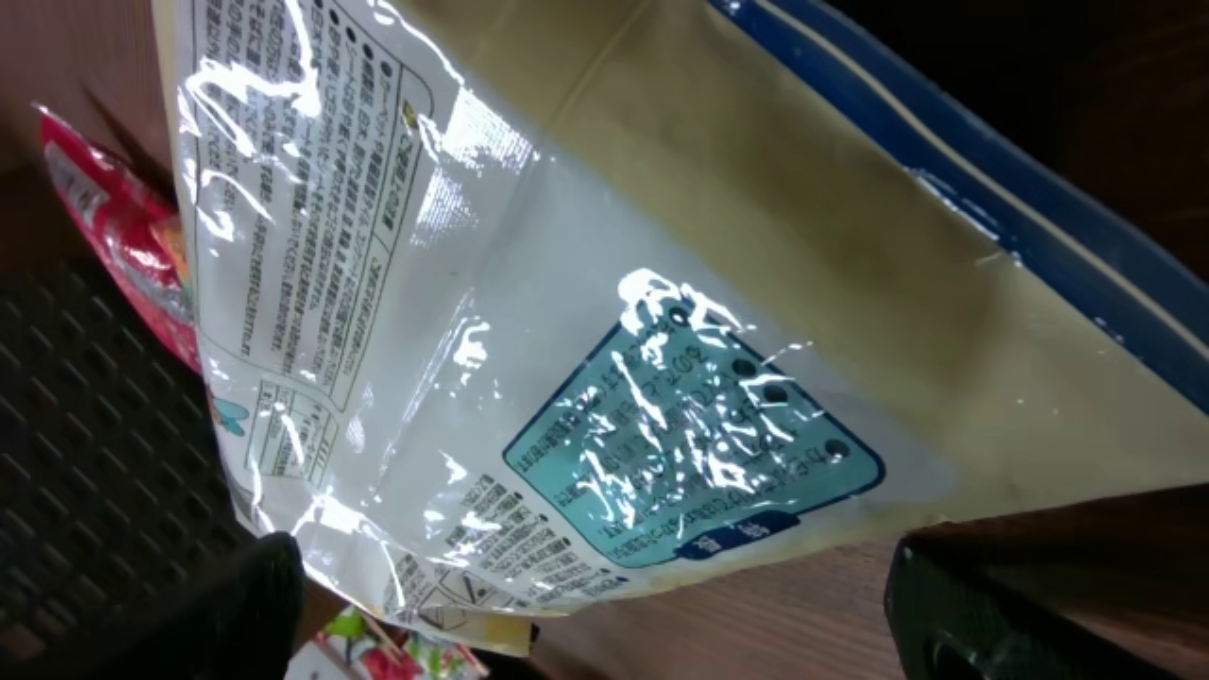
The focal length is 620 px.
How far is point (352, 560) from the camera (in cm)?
16.5
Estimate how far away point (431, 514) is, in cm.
13.3
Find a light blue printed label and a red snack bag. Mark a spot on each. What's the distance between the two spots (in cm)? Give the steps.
Light blue printed label: at (682, 450), depth ≈ 8.1 cm
Red snack bag: at (127, 220), depth ≈ 26.1 cm
Difference across the image ≈ 22.4 cm
Depth difference = 26.1 - 8.1 = 18.0 cm
Total distance = √(difference across the image² + depth difference²) = √(22.4² + 18.0²) = 28.7 cm
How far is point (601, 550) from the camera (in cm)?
10.9
